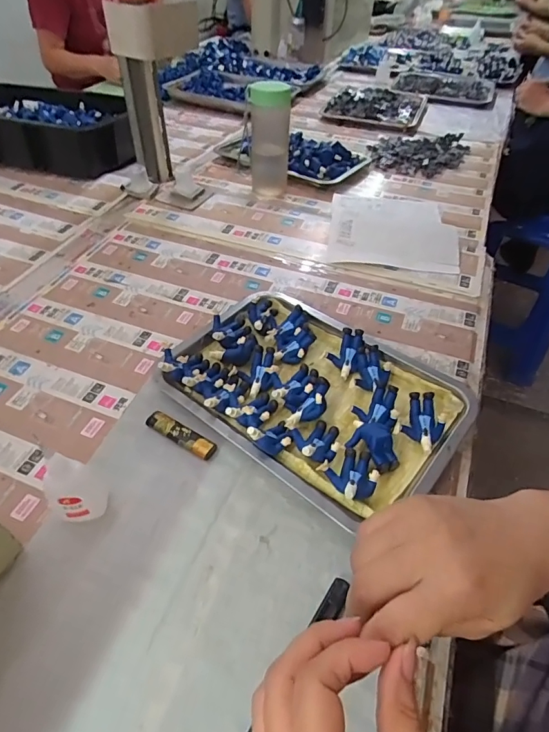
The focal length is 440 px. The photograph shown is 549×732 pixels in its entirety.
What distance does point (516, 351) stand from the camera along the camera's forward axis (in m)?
1.428

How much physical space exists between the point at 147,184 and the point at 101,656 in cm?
71.4

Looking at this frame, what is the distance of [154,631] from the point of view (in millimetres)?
329

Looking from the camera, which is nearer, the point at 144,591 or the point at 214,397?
the point at 144,591

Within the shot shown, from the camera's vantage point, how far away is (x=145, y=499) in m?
0.399

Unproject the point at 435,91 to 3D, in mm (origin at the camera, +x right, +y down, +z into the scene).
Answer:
(470, -803, 1272)

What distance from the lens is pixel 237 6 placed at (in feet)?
6.860

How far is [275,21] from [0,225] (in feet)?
4.168

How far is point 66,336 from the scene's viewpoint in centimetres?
55.3

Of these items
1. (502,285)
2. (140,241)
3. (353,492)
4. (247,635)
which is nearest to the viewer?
(247,635)

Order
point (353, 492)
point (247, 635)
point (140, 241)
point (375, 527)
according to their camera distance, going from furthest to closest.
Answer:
point (140, 241), point (353, 492), point (247, 635), point (375, 527)

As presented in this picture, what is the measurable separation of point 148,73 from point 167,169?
0.161 m

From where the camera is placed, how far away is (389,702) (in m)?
0.180

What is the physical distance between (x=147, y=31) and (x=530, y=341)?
4.369ft

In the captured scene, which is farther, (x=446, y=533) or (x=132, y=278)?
(x=132, y=278)

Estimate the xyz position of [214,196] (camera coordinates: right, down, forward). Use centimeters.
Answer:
(-10.8, -30.8, 78.9)

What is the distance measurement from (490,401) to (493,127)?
2.514 ft

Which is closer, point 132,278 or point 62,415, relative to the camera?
point 62,415

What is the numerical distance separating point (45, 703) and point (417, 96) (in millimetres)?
1476

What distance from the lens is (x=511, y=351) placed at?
142.9 centimetres

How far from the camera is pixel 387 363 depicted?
48.4 centimetres

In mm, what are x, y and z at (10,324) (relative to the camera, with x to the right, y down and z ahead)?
(-343, -54, 566)

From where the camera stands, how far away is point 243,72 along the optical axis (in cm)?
135.9
